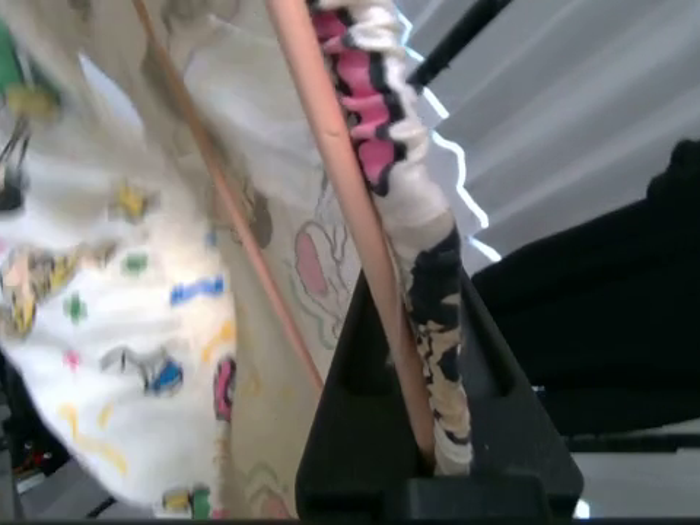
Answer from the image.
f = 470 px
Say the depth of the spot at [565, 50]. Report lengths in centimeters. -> Approximately 123.7 cm.
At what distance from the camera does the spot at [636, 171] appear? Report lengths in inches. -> Approximately 44.5 in.
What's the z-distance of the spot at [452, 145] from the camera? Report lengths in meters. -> Approximately 1.633 m.
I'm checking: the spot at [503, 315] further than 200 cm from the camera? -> No.
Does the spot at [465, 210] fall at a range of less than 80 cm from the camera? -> No.
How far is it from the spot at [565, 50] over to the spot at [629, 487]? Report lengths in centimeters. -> Approximately 119.4 cm.
